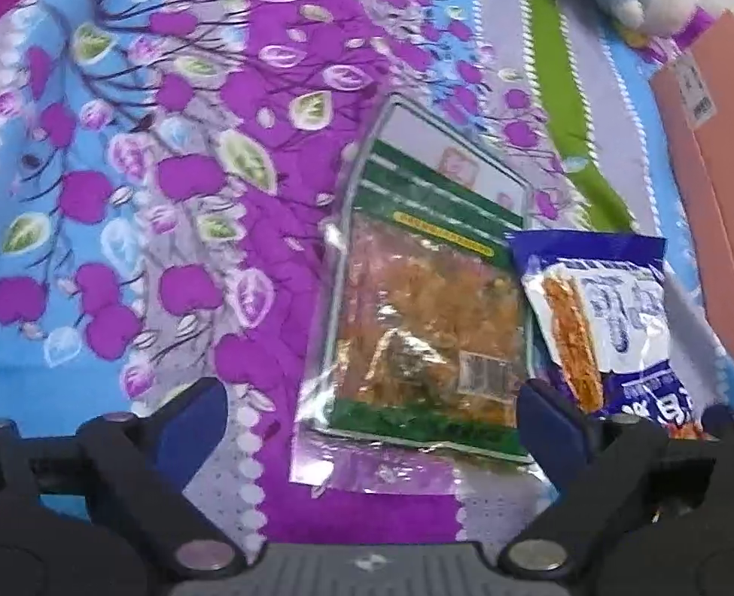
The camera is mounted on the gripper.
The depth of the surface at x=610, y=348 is 252 mm.
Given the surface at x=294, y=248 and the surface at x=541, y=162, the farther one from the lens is the surface at x=541, y=162.
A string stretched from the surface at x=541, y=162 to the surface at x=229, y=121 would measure 194 mm.
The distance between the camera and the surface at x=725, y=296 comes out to 337 mm.
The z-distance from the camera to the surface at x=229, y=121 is 233 mm.
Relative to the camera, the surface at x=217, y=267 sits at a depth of 208 mm.
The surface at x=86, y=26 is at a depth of 207 mm.
